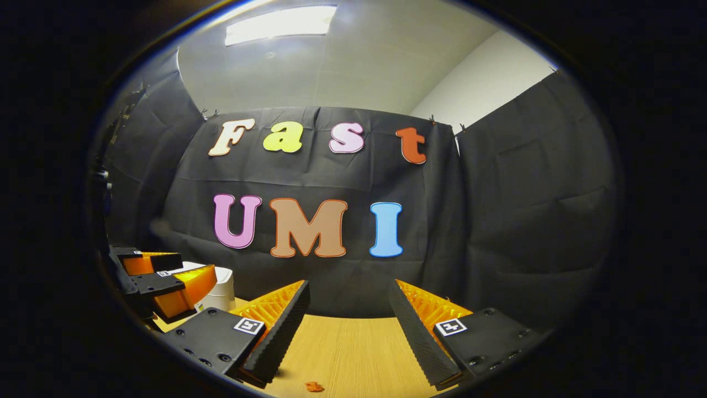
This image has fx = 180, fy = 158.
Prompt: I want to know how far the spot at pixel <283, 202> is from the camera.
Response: 791 millimeters or so.

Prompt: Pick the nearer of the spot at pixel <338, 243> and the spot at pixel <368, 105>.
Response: The spot at pixel <338, 243> is in front.

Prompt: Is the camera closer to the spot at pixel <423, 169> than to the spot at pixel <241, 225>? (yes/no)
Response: no

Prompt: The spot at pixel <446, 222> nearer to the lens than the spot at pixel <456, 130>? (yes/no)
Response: yes

